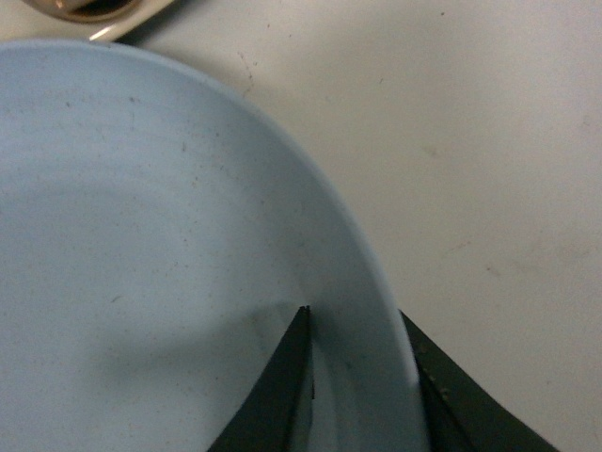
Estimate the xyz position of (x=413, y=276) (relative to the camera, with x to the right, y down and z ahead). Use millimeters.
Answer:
(31, 13, 103)

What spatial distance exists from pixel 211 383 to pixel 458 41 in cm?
12.2

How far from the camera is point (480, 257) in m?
0.101

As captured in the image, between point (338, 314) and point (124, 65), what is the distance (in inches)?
3.19

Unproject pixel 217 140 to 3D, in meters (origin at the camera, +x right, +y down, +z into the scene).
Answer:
(-0.022, -0.023, 0.097)

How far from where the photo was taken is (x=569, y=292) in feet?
0.316

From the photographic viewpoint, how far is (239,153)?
0.094 metres

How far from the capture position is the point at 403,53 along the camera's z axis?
0.114m

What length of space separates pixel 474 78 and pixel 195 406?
0.121 metres

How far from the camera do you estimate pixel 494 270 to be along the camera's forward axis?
10.0cm

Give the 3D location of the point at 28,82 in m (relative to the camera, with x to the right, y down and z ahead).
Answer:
(-0.074, -0.040, 0.101)

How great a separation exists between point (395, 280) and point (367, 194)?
0.026m

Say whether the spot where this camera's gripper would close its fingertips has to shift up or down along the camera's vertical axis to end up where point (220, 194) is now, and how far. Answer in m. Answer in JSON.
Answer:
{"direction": "up", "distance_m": 0.032}

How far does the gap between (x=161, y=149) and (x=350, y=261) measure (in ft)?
0.207

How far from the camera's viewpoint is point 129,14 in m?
0.105

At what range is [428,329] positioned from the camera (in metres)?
0.100

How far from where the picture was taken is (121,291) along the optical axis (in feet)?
0.346

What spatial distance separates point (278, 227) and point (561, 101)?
87 mm

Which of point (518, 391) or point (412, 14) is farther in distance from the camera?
point (412, 14)

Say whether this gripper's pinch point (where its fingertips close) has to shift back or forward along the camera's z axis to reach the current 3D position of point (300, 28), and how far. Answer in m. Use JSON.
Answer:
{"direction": "forward", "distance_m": 0.020}

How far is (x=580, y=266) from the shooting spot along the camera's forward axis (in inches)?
3.82

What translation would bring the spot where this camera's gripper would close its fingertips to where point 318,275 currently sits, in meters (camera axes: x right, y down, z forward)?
(-0.004, -0.012, -0.010)

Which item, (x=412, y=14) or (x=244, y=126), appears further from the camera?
(x=412, y=14)

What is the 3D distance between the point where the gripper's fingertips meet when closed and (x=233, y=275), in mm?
28
